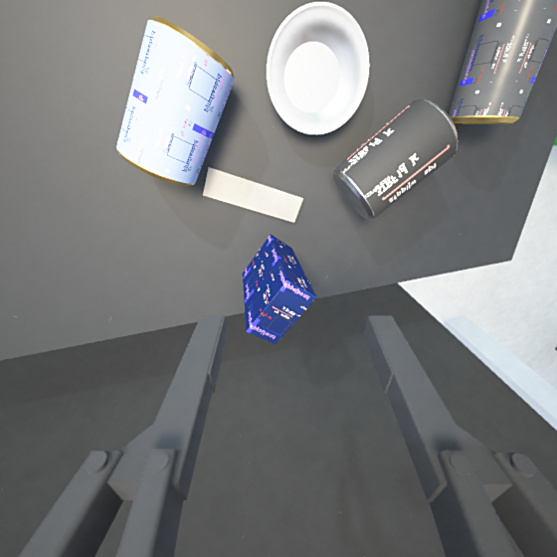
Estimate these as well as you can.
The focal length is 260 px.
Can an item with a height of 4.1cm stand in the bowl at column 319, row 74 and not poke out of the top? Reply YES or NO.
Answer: NO
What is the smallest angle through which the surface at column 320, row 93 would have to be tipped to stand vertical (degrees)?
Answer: 90
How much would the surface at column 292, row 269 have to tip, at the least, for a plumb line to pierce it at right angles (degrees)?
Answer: 90
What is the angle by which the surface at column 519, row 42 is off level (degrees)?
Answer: 26
